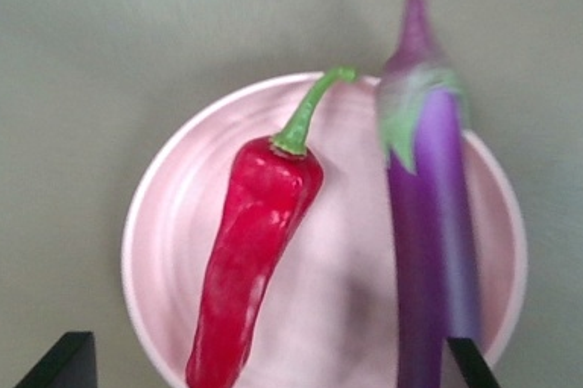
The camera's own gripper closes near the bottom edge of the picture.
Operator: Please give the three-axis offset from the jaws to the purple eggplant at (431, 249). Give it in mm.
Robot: right 64, up 11, forward 90
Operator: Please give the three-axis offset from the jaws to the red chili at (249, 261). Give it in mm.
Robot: left 16, up 1, forward 106
